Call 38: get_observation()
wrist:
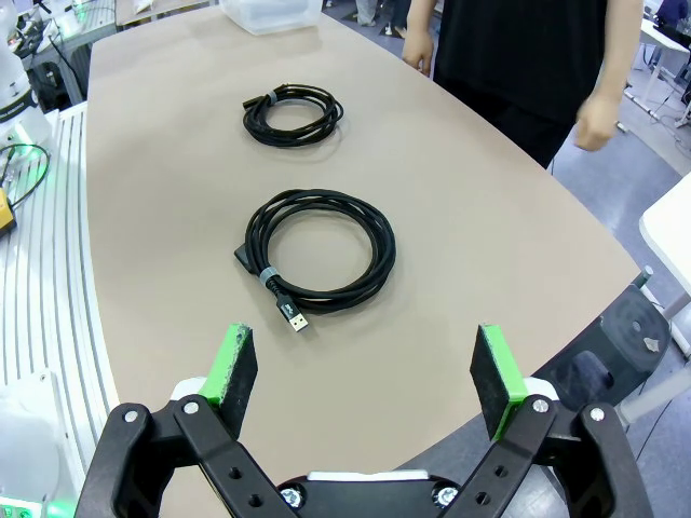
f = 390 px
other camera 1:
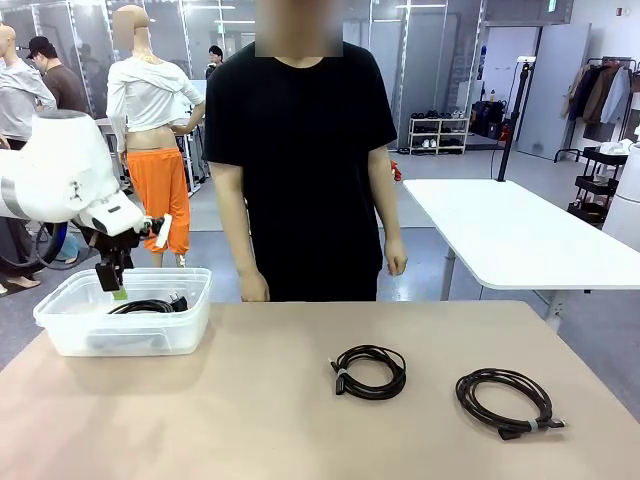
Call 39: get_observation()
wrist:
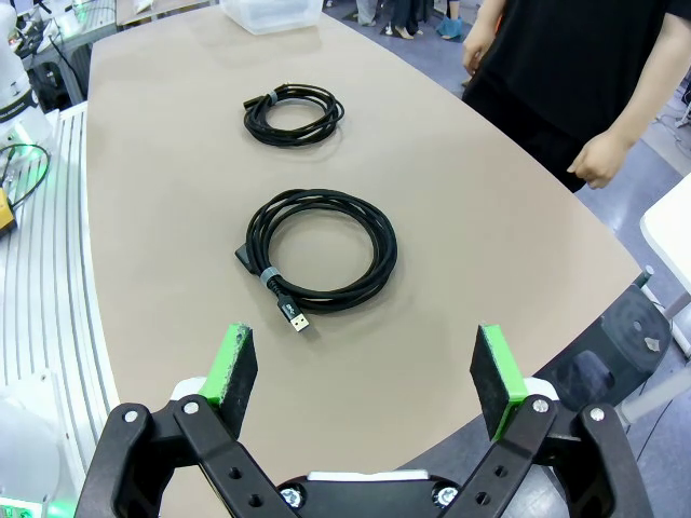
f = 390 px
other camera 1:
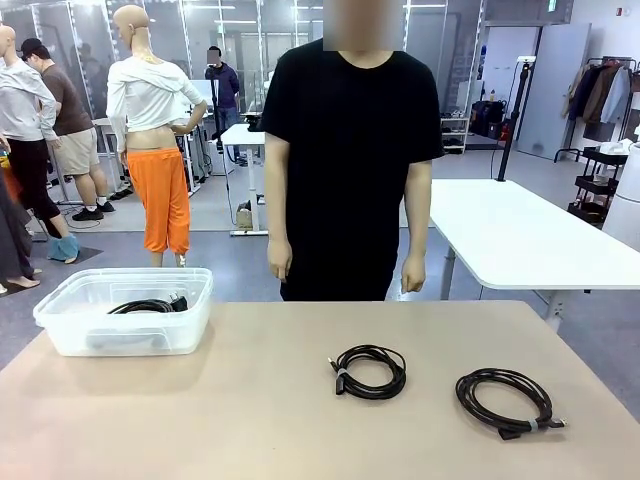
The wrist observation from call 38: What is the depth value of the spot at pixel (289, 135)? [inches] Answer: 19.2 inches
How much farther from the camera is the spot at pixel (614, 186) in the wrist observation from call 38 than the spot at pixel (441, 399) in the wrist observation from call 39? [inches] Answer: 65.0 inches
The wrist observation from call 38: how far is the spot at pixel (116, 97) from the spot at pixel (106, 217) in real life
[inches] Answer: 13.4 inches
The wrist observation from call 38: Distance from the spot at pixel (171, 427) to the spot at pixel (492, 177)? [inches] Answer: 19.5 inches
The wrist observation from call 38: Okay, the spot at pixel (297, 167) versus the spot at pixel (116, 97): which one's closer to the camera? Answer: The spot at pixel (297, 167)
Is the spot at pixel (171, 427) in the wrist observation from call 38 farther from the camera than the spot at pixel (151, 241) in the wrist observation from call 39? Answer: No
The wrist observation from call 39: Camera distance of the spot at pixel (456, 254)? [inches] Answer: 16.0 inches
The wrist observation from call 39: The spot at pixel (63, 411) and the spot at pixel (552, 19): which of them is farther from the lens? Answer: The spot at pixel (552, 19)
